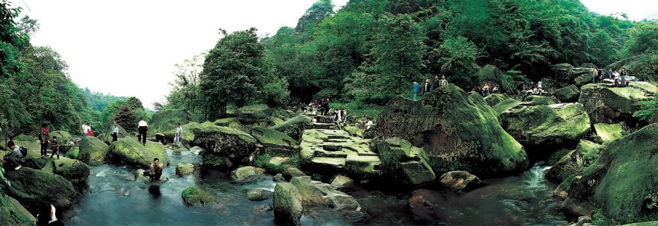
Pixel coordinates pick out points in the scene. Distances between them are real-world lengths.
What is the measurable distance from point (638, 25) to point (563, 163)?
126ft

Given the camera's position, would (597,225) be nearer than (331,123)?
Yes

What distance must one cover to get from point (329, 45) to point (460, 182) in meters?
34.1

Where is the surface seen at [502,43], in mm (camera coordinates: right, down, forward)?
(20990, -8467, 42375)

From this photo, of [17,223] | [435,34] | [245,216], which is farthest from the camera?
[435,34]

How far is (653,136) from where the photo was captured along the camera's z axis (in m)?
10.9

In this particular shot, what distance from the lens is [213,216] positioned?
44.0 feet

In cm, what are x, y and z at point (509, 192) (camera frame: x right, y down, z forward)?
(818, 358, 1585)

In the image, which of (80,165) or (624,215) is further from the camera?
(80,165)

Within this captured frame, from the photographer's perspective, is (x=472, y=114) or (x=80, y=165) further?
(x=472, y=114)

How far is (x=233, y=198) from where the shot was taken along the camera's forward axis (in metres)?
15.6

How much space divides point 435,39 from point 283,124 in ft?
83.9

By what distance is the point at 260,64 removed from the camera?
119ft

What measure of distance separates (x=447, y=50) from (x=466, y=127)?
67.2ft

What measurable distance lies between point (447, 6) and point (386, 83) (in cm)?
2569

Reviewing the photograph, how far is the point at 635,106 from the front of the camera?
21844mm

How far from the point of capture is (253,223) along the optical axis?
1282 centimetres

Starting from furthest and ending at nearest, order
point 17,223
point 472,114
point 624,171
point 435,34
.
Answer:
point 435,34
point 472,114
point 624,171
point 17,223

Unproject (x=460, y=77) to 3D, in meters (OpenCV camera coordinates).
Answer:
(13.40, -3.59, 35.72)

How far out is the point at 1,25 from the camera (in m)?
8.83

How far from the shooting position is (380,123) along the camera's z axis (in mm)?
22188

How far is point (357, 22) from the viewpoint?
4838 cm

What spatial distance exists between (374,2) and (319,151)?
134ft
